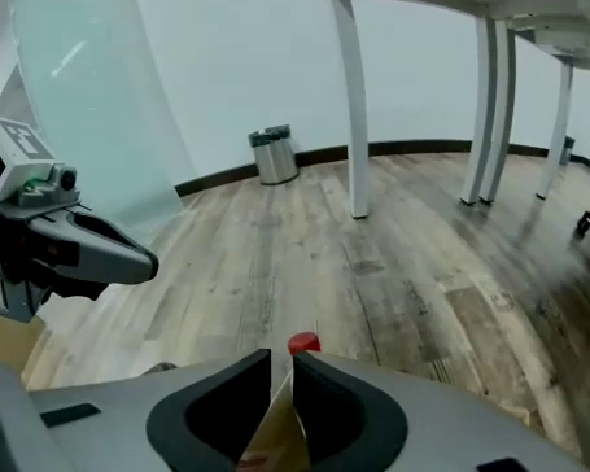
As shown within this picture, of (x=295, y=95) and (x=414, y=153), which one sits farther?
(x=414, y=153)

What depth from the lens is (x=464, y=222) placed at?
580 millimetres

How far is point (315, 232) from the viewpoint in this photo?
0.672 m

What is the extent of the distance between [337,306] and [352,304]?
0.110 ft

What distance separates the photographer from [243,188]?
1.170 meters

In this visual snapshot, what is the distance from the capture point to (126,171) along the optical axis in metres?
0.971

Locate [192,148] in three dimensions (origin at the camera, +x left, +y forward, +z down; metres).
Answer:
(0.682, 1.186, -0.601)

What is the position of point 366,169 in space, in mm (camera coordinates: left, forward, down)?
(-222, 587, -210)

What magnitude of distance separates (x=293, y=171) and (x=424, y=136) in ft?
3.161

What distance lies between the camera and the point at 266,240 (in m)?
0.684

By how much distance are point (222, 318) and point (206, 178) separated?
113.0 cm

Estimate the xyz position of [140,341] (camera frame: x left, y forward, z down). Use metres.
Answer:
(0.432, 0.415, 0.289)

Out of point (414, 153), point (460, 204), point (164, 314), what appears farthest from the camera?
point (414, 153)

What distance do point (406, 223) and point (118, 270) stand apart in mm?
729

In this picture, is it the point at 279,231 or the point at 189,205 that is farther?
the point at 189,205

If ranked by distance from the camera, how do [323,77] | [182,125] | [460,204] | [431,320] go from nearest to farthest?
1. [431,320]
2. [460,204]
3. [323,77]
4. [182,125]

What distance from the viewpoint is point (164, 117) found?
1.051 metres

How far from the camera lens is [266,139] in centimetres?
96.7

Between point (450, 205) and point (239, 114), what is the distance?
1.209 m

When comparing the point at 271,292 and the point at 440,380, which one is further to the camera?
the point at 271,292

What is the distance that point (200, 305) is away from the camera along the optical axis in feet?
1.624

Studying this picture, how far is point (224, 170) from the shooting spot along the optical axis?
1284mm

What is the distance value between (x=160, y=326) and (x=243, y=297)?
26.1 centimetres
